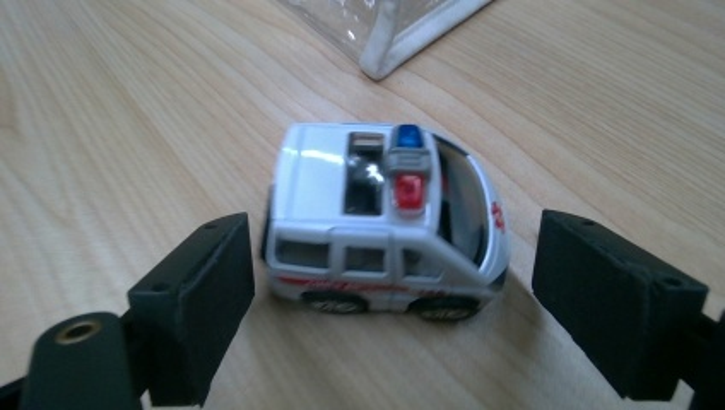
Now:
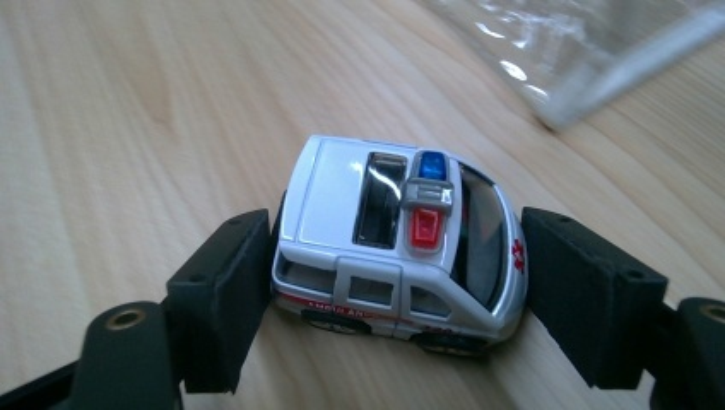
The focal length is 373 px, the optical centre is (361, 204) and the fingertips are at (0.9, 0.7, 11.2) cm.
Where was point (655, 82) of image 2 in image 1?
[464, 28]
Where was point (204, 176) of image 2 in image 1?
[53, 169]
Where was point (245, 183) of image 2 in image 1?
[93, 168]
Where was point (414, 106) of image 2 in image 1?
[254, 79]
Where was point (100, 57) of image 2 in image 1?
out of view
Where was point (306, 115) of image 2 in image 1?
[153, 101]
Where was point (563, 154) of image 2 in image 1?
[386, 98]
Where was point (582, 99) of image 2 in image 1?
[394, 48]
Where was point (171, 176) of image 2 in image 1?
[19, 174]
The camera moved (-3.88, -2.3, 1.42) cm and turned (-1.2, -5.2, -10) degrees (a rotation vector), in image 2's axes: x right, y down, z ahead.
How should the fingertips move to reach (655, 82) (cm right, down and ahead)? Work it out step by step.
Same point in image 1: (464, 28)
Lens distortion: small
With the camera's turn undone = (464, 28) rotated by (1.2, 5.2, 10) degrees = (534, 37)
Shift in x = 534 - 655 = -121 px
Pixels from centre = 534 - 361 = 173 px
Depth = (focal length * move right - pixels from centre * move ahead) / shift = (373 * (-3.88) - 173 * 1.42) / (-121) = (-1447.24 - 245.66) / (-121) = -1692.9 / (-121) = 14.0 cm
Right of the camera: about 11.2 cm
Down from the camera: about -4.6 cm
Offset = (right, down, depth) - fingertips = (11.2, -4.6, 14.0) - (0.9, 0.7, 11.2) = (10.3, -5.3, 2.8) cm
Between the fingers? no
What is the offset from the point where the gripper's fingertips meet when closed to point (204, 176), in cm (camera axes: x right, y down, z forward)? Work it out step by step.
Same point in image 1: (53, 169)
Lens distortion: small
With the camera's turn undone = (53, 169) rotated by (1.2, 5.2, 10) degrees = (115, 117)
Shift in x = 115 - 204 = -89 px
Pixels from centre = 115 - 361 = -246 px
Depth = (focal length * move right - pixels from centre * move ahead) / shift = (373 * (-3.88) - (-246) * 1.42) / (-89) = (-1447.24 - (-349.32)) / (-89) = -1097.92 / (-89) = 12.3 cm
Right of the camera = (x - centre x) * depth / focal length = (204 - 361) * 12.3 / 373 = -5.2 cm
Down from the camera = (y - centre y) * depth / focal length = (176 - 204) * 12.3 / 373 = -0.9 cm
Offset = (right, down, depth) - fingertips = (-5.2, -0.9, 12.3) - (0.9, 0.7, 11.2) = (-6.1, -1.6, 1.1) cm
Between the fingers? no
